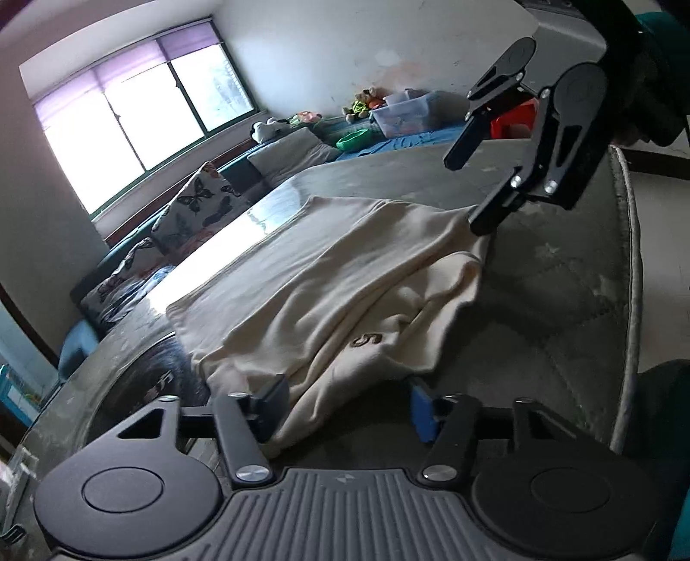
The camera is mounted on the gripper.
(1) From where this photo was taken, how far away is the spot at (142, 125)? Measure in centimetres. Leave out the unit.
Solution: 218.8
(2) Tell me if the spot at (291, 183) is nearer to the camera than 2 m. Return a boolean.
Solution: true
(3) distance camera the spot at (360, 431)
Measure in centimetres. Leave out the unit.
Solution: 16.4
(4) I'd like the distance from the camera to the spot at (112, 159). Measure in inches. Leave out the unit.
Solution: 81.8
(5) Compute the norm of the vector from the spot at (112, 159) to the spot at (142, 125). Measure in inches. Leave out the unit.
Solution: 17.0
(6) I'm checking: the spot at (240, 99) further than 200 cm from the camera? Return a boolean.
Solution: true
